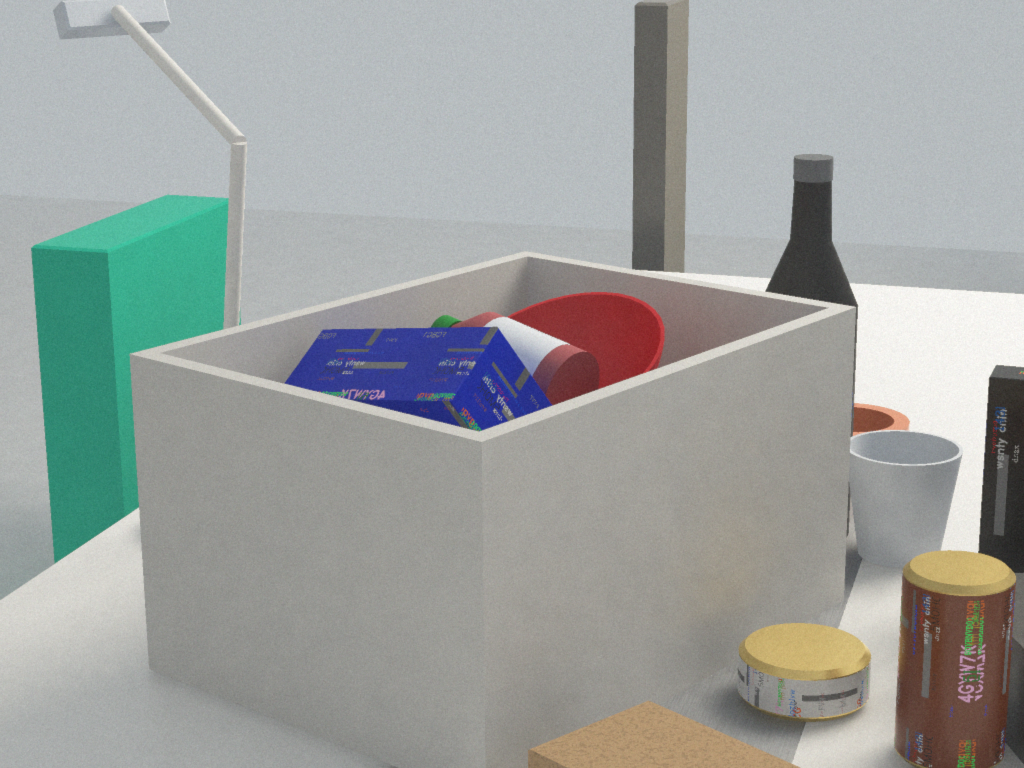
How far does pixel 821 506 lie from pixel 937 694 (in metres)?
0.251

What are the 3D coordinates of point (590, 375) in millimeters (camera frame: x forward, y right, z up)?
(1358, 53, 6)

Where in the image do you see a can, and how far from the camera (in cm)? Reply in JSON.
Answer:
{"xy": [804, 672], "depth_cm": 125.3}

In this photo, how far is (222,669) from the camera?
1297 mm

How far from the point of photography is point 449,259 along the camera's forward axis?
5.724m

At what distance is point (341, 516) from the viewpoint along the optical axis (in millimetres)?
1190

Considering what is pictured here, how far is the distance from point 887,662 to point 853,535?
244mm

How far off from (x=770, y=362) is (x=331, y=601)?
33.5cm

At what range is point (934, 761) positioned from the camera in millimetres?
1190

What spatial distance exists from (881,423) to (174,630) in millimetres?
707

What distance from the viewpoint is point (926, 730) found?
1.188 m

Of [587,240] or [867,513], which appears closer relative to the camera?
[867,513]

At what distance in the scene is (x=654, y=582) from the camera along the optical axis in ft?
4.134

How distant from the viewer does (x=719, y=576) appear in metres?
1.319

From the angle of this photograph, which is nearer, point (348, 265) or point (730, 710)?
point (730, 710)

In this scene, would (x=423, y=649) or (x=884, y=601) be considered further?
(x=884, y=601)

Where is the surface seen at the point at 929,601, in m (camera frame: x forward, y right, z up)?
(1.167, 0.244, -0.127)

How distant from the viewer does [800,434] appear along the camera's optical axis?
53.86 inches
